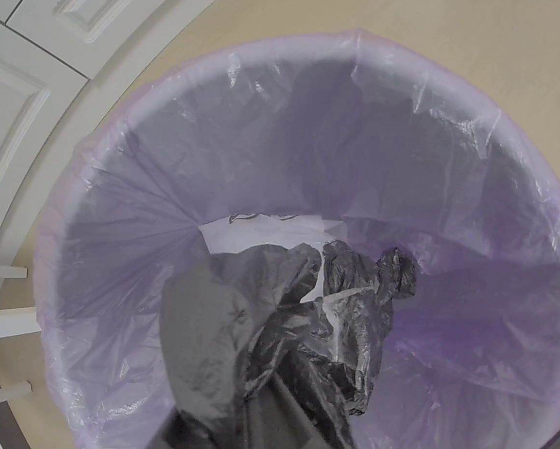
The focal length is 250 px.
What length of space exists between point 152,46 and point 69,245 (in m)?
0.473

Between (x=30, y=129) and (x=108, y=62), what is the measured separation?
18.8 cm

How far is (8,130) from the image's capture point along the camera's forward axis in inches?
10.04

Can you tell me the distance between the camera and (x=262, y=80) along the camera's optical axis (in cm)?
9.1

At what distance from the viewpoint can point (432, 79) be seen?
7.1cm

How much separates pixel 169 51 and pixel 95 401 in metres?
0.537

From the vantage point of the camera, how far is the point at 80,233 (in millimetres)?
96

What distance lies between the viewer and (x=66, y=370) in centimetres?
8.5

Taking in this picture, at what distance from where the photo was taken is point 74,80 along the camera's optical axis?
303mm

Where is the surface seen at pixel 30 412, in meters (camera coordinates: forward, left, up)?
(0.379, 0.670, -0.550)

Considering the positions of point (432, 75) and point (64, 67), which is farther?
point (64, 67)

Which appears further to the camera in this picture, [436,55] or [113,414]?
[436,55]

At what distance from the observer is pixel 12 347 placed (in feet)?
1.341

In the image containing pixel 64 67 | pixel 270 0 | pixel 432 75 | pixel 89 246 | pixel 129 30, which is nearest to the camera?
pixel 432 75

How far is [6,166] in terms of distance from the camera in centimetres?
28.9

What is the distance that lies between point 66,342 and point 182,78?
13.6cm

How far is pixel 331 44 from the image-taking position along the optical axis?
77 millimetres

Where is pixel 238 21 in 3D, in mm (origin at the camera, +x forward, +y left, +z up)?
(368, 59, 360)

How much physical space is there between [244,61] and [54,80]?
0.434m

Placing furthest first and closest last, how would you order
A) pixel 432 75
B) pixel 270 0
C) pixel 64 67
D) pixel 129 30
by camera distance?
pixel 270 0 > pixel 129 30 > pixel 64 67 > pixel 432 75

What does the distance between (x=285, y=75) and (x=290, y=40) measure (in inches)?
0.53

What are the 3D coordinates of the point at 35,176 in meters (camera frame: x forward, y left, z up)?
(0.361, 0.497, 0.102)

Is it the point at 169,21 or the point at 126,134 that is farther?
the point at 169,21
